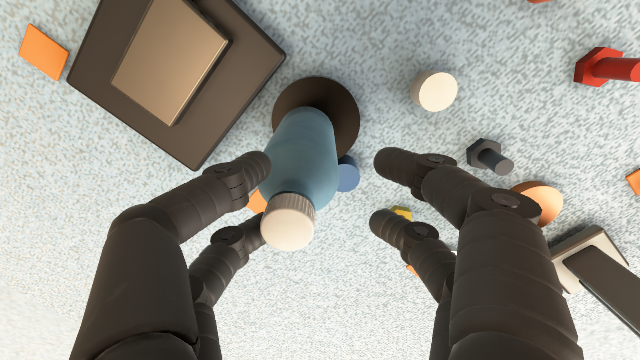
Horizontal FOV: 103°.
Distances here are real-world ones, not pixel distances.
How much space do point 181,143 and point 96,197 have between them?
16.3 cm

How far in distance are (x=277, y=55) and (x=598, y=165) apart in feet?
1.230

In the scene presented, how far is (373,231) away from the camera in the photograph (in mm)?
138

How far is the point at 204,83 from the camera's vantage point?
22.8 cm

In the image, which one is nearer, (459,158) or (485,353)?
(485,353)

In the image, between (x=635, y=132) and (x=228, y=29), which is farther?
(x=635, y=132)

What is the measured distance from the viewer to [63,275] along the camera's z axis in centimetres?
38.5

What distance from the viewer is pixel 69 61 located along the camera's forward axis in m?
0.250

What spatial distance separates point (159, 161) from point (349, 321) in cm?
37.2

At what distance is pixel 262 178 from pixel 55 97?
0.989ft

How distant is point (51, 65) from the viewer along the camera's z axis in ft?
0.813

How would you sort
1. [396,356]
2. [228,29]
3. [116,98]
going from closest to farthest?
1. [228,29]
2. [116,98]
3. [396,356]

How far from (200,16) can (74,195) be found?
11.33 inches

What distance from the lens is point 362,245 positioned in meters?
0.351

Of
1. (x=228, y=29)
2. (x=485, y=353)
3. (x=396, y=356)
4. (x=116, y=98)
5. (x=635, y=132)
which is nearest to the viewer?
(x=485, y=353)

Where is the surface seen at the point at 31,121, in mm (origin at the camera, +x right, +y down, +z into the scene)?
(-314, -64, 277)

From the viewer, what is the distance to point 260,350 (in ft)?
1.529

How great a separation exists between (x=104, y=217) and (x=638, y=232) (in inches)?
27.62

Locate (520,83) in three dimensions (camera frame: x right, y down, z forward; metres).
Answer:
(0.200, -0.096, 0.254)

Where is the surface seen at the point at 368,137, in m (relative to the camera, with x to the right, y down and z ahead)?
(0.053, -0.047, 0.281)

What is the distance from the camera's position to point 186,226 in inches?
3.25

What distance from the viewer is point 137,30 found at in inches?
7.97

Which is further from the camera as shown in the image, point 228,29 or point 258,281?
point 258,281
